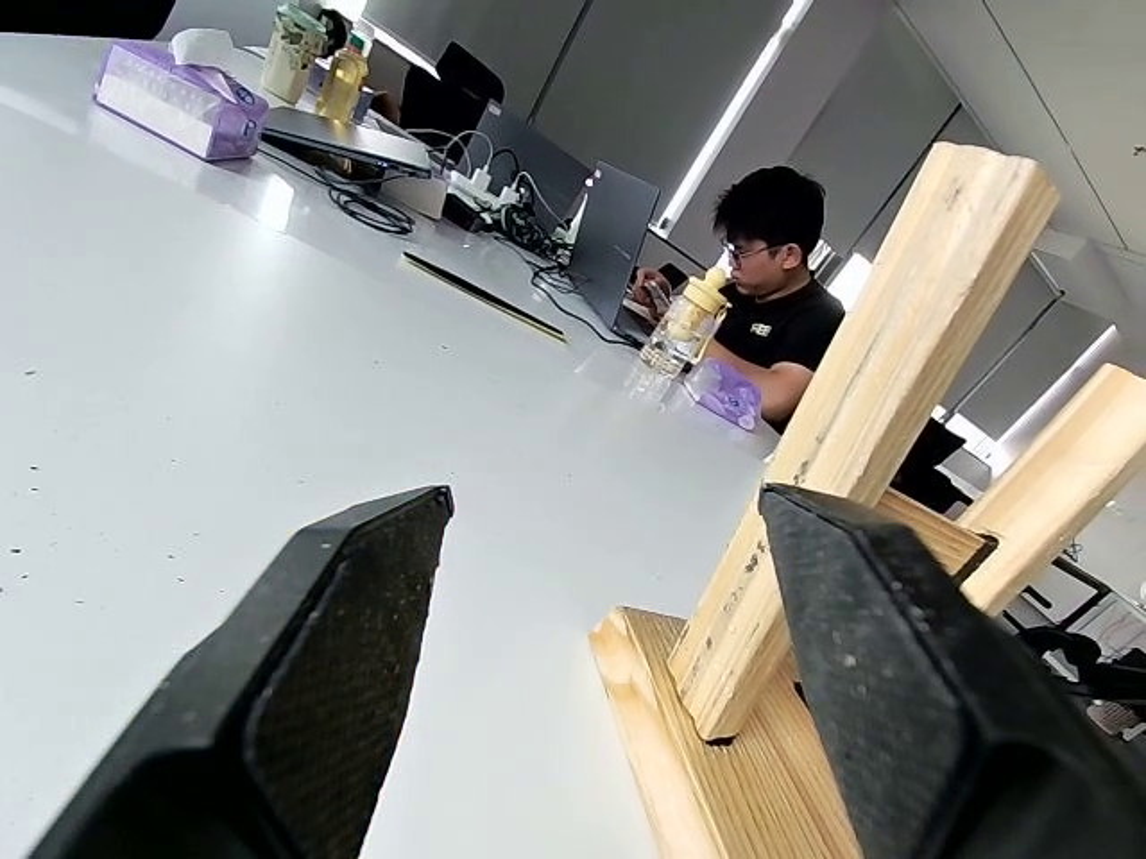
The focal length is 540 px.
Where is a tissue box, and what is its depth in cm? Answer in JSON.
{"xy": [192, 106], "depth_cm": 47.7}
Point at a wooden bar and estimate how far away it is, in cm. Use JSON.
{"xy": [1084, 457], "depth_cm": 24.2}
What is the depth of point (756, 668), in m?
0.201
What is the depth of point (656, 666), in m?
0.228
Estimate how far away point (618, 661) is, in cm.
23.5
